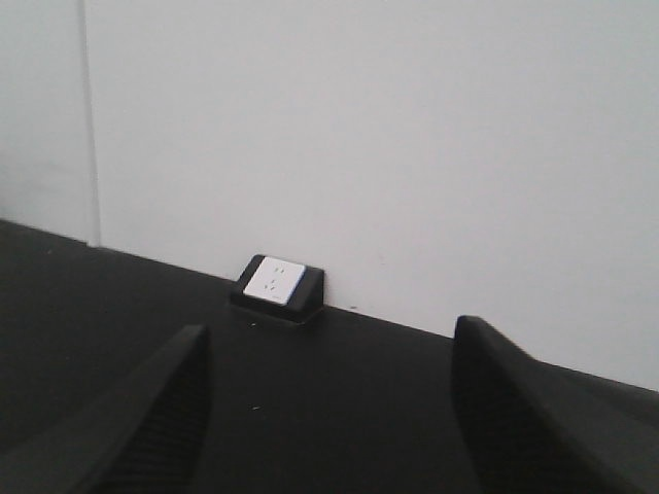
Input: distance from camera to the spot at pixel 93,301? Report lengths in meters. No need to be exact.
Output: 0.90 m
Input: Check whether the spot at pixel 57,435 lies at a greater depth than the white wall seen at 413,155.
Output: no
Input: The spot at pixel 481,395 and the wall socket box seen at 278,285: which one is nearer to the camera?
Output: the spot at pixel 481,395
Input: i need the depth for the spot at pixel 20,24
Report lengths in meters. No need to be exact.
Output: 1.08 m
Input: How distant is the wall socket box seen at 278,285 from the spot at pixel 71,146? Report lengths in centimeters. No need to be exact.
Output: 60 cm
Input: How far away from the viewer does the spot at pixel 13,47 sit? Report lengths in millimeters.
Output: 1111 mm
